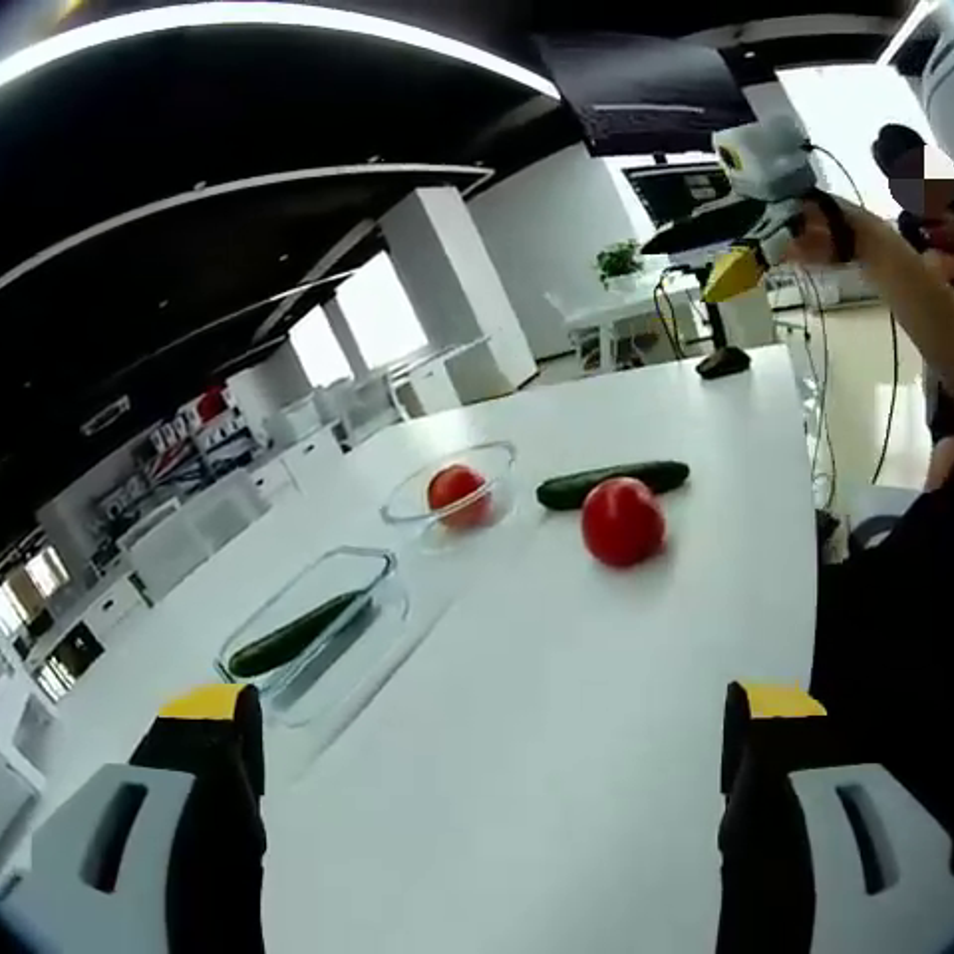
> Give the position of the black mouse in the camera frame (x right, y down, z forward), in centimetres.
[37.3, -19.6, 56.1]
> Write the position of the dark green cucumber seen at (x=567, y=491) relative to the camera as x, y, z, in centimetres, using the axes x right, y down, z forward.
[7.6, 0.8, 41.5]
